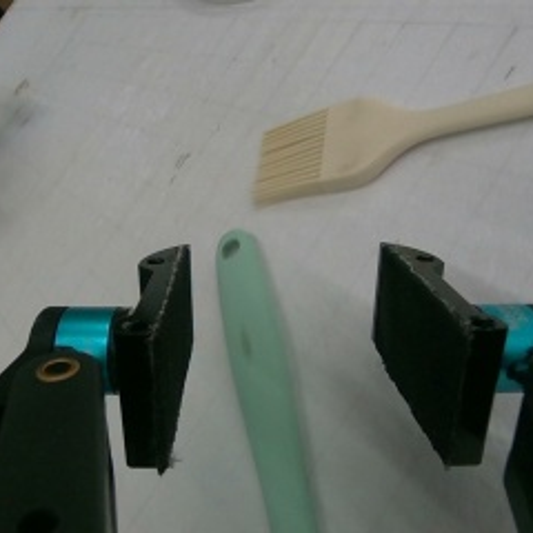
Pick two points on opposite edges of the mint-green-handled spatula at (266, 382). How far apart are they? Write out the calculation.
Physical size ≈ 1.8 cm
Edge pixels: (236, 388), (293, 377)
Apparent size = √((293 - 236)² + (388 - 377)²) = 58 px
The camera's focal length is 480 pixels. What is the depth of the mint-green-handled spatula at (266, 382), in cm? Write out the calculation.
Depth = focal length · physical size / apparent size = 480 · 1.8 / 58 = 14.9 cm
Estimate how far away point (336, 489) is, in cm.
11.8
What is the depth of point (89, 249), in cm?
22.6
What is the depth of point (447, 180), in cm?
13.6
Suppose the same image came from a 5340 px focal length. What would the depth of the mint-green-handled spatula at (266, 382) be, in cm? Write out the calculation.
Depth = focal length · physical size / apparent size = 5340 · 1.8 / 58 = 165.7 cm
